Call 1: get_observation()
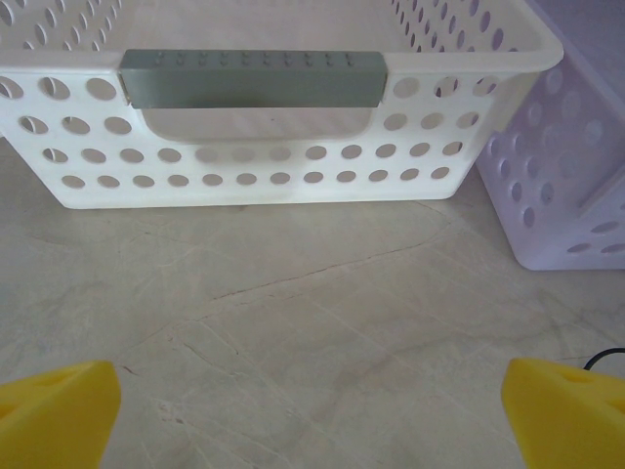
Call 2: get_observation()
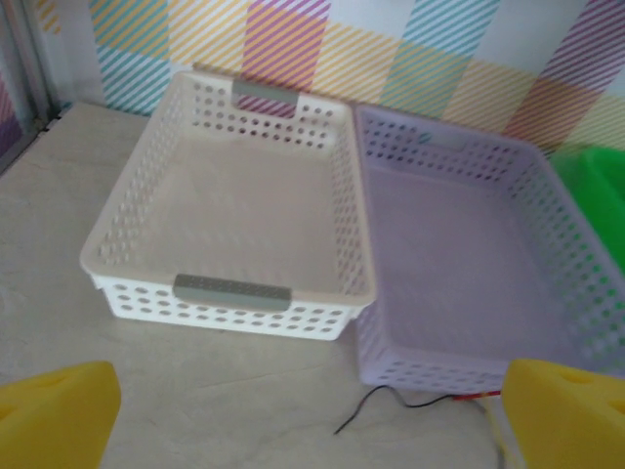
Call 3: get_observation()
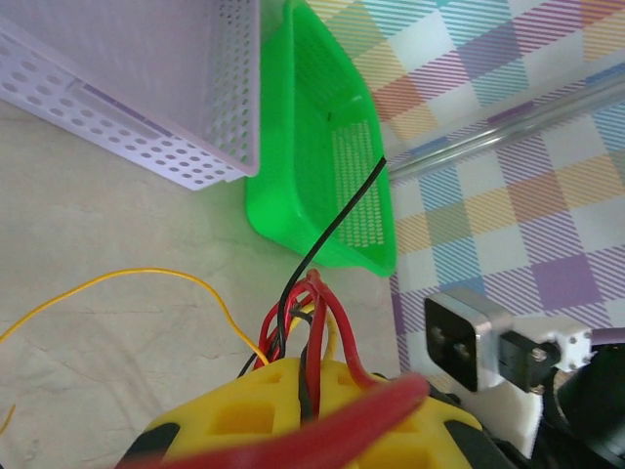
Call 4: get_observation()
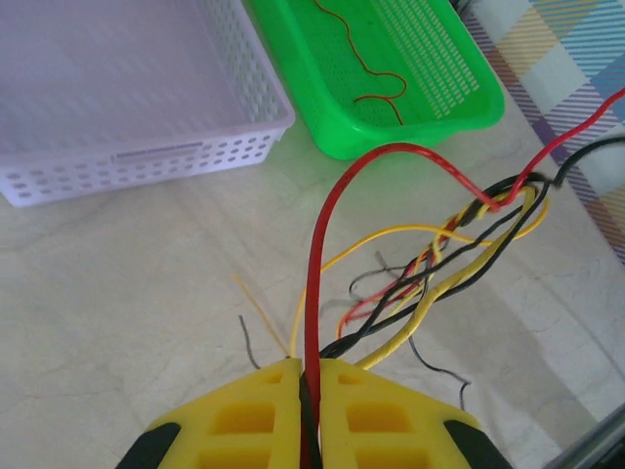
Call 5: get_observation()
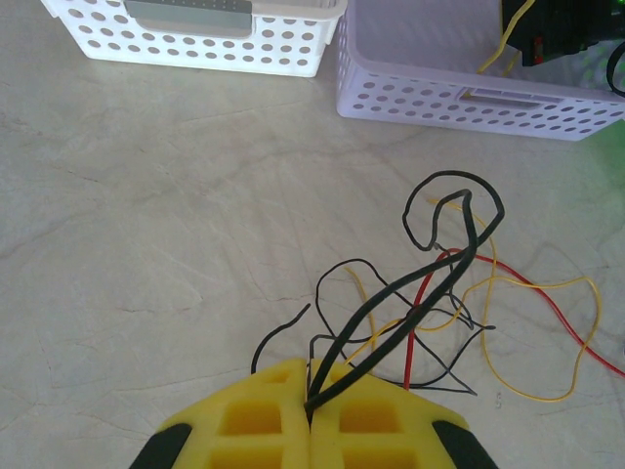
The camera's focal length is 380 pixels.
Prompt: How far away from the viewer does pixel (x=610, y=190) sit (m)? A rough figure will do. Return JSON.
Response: {"result_m": 0.35}

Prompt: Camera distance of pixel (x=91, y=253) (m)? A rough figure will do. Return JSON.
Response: {"result_m": 0.28}

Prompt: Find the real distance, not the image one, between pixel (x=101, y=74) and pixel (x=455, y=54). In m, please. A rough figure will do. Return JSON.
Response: {"result_m": 0.32}

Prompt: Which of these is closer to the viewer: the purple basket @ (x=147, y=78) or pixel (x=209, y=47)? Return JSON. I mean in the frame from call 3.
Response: {"result": "purple basket @ (x=147, y=78)"}

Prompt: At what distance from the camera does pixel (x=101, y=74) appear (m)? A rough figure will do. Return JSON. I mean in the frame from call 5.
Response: {"result_m": 0.31}

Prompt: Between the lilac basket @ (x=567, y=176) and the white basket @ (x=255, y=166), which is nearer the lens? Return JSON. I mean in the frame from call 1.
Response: {"result": "lilac basket"}

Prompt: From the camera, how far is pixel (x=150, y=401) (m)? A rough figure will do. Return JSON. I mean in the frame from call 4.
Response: {"result_m": 0.30}

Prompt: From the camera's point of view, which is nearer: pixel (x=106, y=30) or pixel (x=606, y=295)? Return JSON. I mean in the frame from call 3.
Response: {"result": "pixel (x=106, y=30)"}

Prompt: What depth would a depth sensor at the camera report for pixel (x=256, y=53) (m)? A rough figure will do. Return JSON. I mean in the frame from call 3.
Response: {"result_m": 0.43}

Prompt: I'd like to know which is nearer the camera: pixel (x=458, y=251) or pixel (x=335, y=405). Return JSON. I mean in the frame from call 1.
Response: {"result": "pixel (x=335, y=405)"}

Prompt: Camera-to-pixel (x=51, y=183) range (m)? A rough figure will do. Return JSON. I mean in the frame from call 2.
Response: {"result_m": 0.40}

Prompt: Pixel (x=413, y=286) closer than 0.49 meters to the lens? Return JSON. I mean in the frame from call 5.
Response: {"result": true}

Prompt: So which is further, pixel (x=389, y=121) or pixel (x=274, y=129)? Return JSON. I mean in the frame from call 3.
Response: {"result": "pixel (x=389, y=121)"}

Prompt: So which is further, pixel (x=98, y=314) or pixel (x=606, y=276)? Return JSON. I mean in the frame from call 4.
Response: {"result": "pixel (x=606, y=276)"}

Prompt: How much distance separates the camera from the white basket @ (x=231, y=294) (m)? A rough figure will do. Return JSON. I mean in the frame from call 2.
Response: {"result_m": 0.26}

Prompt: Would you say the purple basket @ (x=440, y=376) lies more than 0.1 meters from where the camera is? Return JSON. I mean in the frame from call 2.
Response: {"result": true}

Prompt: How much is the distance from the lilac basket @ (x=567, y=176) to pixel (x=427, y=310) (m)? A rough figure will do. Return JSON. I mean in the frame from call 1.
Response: {"result_m": 0.07}

